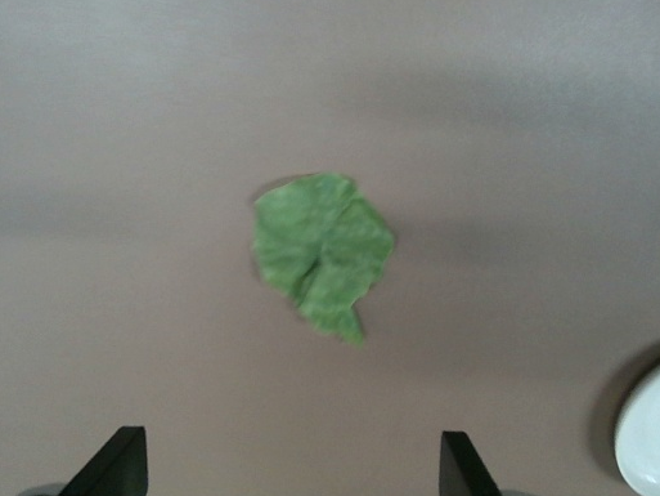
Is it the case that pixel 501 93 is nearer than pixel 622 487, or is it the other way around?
pixel 501 93

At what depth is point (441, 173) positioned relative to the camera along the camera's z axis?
0.392 meters

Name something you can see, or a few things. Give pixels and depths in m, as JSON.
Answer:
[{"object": "lettuce", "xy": [322, 253], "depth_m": 0.405}]

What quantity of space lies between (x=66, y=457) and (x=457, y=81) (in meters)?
0.490

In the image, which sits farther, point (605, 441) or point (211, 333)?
point (605, 441)

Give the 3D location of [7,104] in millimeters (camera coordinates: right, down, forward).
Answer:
(-232, -103, 358)

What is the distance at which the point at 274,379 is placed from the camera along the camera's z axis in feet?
1.482

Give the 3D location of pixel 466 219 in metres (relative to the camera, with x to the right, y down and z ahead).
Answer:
(0.110, -0.023, 0.406)

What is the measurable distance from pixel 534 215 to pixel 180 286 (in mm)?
297

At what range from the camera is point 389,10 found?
0.349 m

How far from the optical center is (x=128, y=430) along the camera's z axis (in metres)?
0.143

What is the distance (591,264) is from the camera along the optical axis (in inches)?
16.77

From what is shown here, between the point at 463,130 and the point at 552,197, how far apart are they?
0.309 feet

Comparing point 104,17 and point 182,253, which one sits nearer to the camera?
point 104,17

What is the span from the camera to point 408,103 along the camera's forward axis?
1.220ft

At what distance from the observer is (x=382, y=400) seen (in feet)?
1.528

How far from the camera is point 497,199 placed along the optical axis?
401mm

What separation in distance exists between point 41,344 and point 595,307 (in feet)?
1.604
